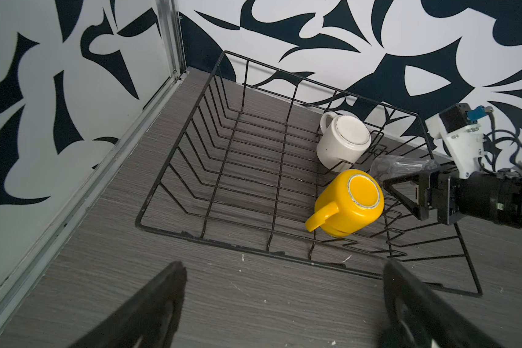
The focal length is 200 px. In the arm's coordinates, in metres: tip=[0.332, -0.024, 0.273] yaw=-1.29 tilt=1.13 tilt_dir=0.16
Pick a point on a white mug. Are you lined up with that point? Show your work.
White mug: at (344, 142)
Going straight down, the gripper lands at: (236, 306)
Offset right in the picture ≈ 0.157 m
Offset up in the picture ≈ 0.227 m
Picture right, in the arm's axes = (cos(yaw), sin(yaw)) = (cos(-1.29), sin(-1.29)) = (0.277, -0.961)
Picture up, in the arm's axes = (-sin(yaw), cos(yaw)) = (0.961, 0.277)
Move = offset right × picture right + offset up × picture up = 0.157 × (0.277, -0.961) + 0.227 × (0.961, 0.277) = (0.262, -0.088) m
New position = tip + move = (0.332, -0.024) + (0.262, -0.088) = (0.594, -0.112) m
Length of the move = √(0.262² + (-0.088)²) = 0.276 m
Lined up (within 0.02 m)? 0.276 ≥ 0.02, so no
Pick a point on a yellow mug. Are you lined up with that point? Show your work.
Yellow mug: at (351, 202)
Going straight down, the gripper lands at: (236, 306)
Offset right in the picture ≈ 0.131 m
Offset up in the picture ≈ 0.106 m
Picture right, in the arm's axes = (cos(yaw), sin(yaw)) = (cos(-1.29), sin(-1.29)) = (0.277, -0.961)
Picture up, in the arm's axes = (-sin(yaw), cos(yaw)) = (0.961, 0.277)
Move = offset right × picture right + offset up × picture up = 0.131 × (0.277, -0.961) + 0.106 × (0.961, 0.277) = (0.138, -0.097) m
New position = tip + move = (0.332, -0.024) + (0.138, -0.097) = (0.470, -0.121) m
Length of the move = √(0.138² + (-0.097)²) = 0.169 m
Lined up (within 0.02 m)? 0.169 ≥ 0.02, so no
